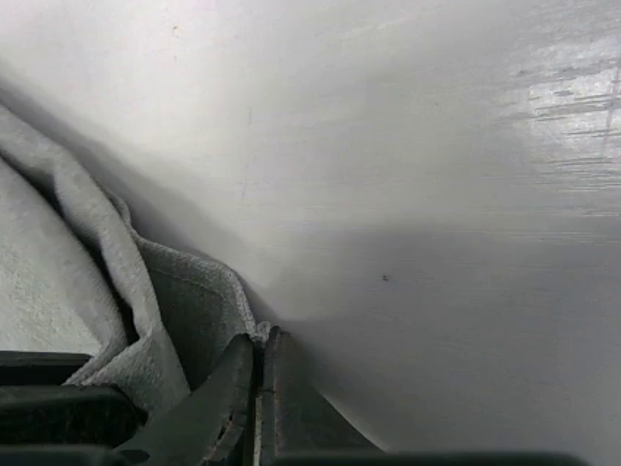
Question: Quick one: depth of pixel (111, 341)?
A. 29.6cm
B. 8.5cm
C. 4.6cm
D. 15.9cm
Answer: D

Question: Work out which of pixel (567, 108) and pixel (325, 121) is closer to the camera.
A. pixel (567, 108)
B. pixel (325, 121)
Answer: A

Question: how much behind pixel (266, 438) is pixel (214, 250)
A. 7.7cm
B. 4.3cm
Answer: A

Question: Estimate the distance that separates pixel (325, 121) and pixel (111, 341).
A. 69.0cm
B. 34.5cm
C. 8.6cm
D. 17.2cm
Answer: C

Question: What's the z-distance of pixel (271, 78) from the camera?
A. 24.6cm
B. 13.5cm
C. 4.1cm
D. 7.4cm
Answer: B

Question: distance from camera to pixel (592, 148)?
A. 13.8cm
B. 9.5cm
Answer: B

